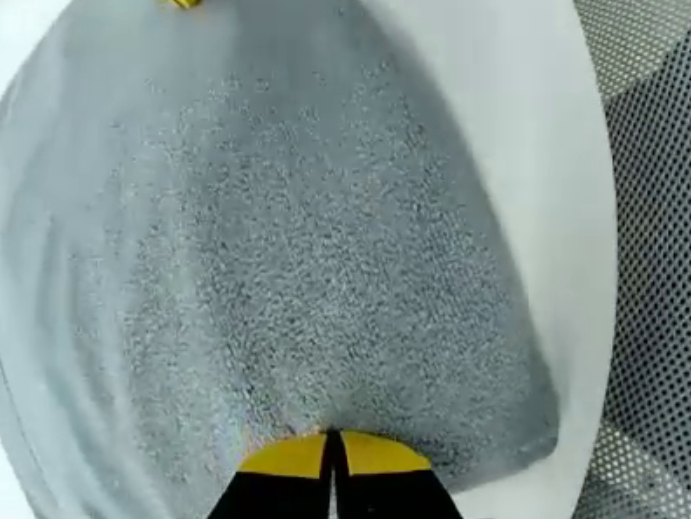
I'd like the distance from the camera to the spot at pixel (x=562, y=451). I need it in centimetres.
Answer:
10.3 centimetres
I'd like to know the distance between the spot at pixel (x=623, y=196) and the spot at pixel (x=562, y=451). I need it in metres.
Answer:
0.095 metres
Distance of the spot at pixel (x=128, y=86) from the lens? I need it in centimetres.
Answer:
14.3 centimetres
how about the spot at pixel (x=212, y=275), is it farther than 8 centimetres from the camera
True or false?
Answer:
true
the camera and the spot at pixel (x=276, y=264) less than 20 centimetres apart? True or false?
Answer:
true
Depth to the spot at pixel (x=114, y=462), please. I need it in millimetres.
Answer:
137 millimetres
